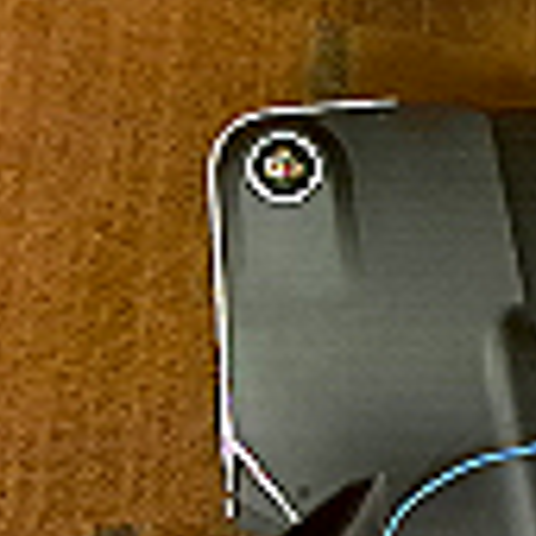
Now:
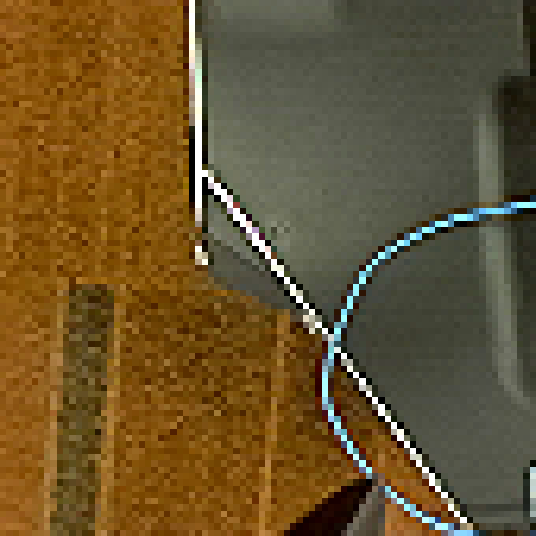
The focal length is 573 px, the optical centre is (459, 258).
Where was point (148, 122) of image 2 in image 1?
[175, 356]
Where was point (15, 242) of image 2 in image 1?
[43, 491]
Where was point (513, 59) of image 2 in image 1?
[510, 292]
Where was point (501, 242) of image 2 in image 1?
[521, 477]
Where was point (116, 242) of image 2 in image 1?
[142, 477]
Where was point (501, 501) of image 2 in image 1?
out of view
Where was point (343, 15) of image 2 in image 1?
[354, 277]
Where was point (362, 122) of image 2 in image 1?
[378, 372]
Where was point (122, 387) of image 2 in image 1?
out of view
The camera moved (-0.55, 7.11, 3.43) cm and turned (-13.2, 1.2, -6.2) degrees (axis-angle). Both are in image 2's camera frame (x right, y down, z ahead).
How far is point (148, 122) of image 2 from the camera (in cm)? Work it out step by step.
Same point in image 1: (175, 356)
Lens distortion: small
Without the rotation = (175, 356) rotated by (13.2, -1.2, 6.2) degrees = (160, 192)
Parallax in y = 192 - 122 = 70 px
Pixels from centre = 192 - 258 = -66 px
Depth = (focal length * move down - pixels from centre * move ahead) / parallax = (573 * 7.11 - (-66) * 3.43) / 70 = (4074.03 - (-226.38)) / 70 = 4300.41 / 70 = 61.4 cm
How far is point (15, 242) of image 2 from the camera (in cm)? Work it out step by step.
Same point in image 1: (43, 491)
Lens distortion: small
Without the rotation = (43, 491) rotated by (13.2, -1.2, 6.2) degrees = (33, 307)
Parallax in y = 307 - 242 = 65 px
Pixels from centre = 307 - 258 = 49 px
Depth = (focal length * move down - pixels from centre * move ahead) / parallax = (573 * 7.11 - 49 * 3.43) / 65 = (4074.03 - 168.07) / 65 = 3905.96 / 65 = 60.1 cm
